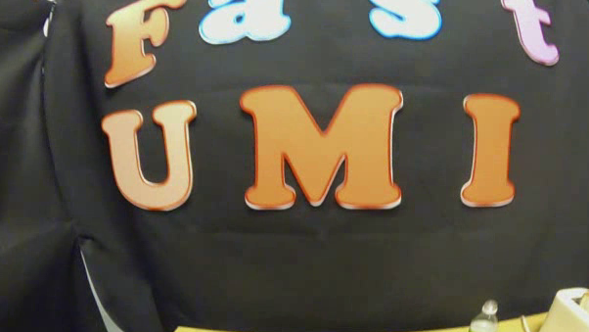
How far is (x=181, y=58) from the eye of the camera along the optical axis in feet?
2.52

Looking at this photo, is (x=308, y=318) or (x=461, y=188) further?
(x=308, y=318)

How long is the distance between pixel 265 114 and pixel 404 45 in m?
0.39

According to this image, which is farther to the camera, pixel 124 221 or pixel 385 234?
pixel 124 221

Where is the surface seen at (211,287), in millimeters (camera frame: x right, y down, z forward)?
(-245, 390, 819)

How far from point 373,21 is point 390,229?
1.965 feet

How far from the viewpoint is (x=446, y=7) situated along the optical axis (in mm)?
669

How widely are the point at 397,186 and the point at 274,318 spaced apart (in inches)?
21.21

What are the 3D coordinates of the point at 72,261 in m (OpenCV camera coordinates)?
(-0.760, 0.328, 0.821)

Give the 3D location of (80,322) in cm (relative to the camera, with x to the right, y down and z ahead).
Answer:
(-76.7, 57.6, 77.5)

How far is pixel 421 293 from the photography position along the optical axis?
725 mm

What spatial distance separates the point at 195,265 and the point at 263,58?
0.66 meters

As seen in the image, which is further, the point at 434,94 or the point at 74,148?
the point at 74,148

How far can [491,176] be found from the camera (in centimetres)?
68.3

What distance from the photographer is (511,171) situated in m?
0.68

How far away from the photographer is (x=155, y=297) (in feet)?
3.16

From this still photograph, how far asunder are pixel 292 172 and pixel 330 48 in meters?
0.36

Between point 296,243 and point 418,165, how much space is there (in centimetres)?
37.2

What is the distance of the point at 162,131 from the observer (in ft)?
2.61

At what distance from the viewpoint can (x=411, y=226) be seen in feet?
2.36

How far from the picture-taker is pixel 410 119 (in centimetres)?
70.1
